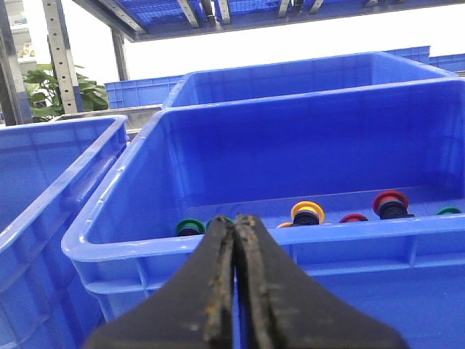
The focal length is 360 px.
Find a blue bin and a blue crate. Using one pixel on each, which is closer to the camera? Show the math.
Blue bin: pixel (331, 148), depth: about 51.8 cm
Blue crate: pixel (375, 68), depth: about 76.5 cm
Compare the depths: 51.8 < 76.5
Closer to the camera: blue bin
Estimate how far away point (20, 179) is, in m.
0.535
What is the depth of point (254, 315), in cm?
7.1
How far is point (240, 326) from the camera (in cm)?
10.5
